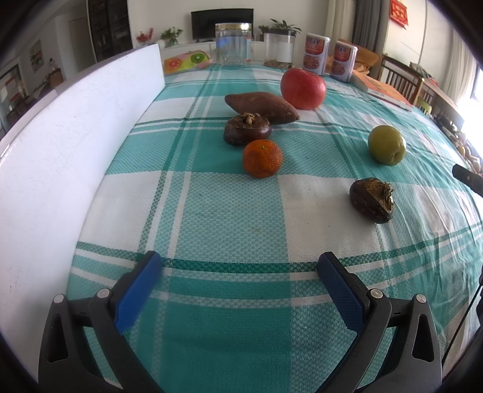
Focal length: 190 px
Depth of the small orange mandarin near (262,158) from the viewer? 13.7 cm
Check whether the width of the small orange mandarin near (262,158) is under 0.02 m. No
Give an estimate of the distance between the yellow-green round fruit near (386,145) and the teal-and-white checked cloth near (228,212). 18.0 cm
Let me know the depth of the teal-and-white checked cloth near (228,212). 13.3 cm
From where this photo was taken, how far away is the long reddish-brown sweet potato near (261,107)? 18.1 cm
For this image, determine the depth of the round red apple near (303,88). 20.3 cm
